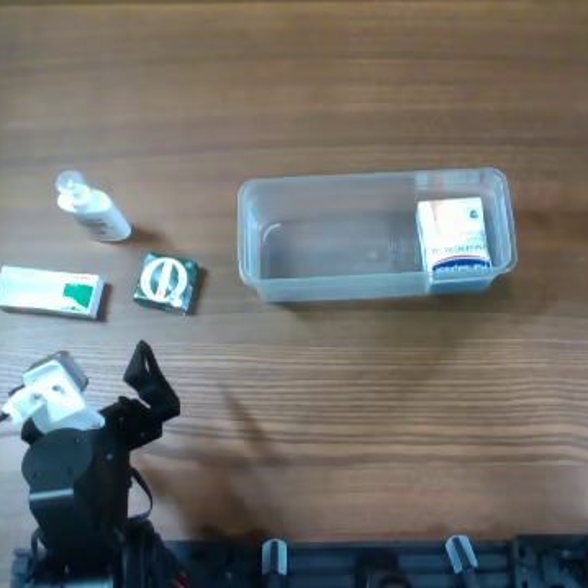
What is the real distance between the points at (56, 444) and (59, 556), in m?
0.10
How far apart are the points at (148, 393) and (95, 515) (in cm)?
13.6
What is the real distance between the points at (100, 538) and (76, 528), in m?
0.03
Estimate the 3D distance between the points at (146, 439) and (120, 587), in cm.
16.5
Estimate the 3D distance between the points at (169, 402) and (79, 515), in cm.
16.6
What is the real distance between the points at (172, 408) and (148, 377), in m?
0.05
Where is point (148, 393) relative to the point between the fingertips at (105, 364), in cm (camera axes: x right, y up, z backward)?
6.5, -2.1, 7.3
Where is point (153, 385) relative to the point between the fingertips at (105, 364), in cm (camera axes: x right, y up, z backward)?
6.9, -1.4, 7.1
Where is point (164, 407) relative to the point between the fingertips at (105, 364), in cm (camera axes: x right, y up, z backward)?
7.6, -3.7, 5.6
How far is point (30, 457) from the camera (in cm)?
59.7
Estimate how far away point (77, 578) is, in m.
0.59
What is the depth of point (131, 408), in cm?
70.1
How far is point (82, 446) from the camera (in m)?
0.60
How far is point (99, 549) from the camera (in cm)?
62.7
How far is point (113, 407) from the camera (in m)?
0.70
